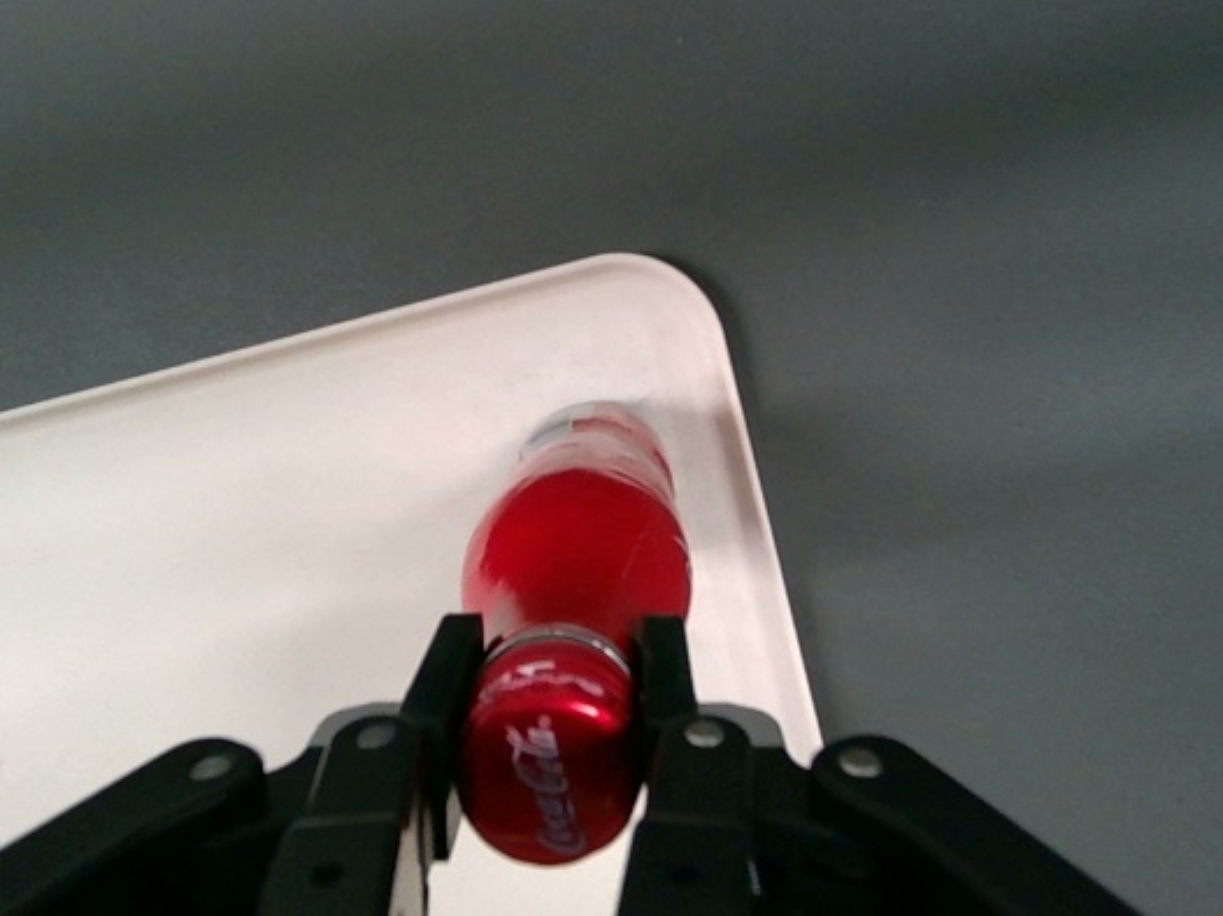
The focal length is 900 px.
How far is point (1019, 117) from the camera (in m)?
0.285
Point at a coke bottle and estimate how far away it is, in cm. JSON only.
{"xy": [577, 554], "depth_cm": 16.8}
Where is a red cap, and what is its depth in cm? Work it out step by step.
Position in the image: (552, 775)
Edge pixels: (549, 626), (549, 863)
Size in pixels = 863 − 626 = 237 px
Physical size ≈ 3.3 cm
Distance from the camera = focal length × physical size ÷ size in pixels = 900 × 3.3 ÷ 237 = 12.5 cm
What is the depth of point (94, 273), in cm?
31.8
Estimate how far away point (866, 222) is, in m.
0.292
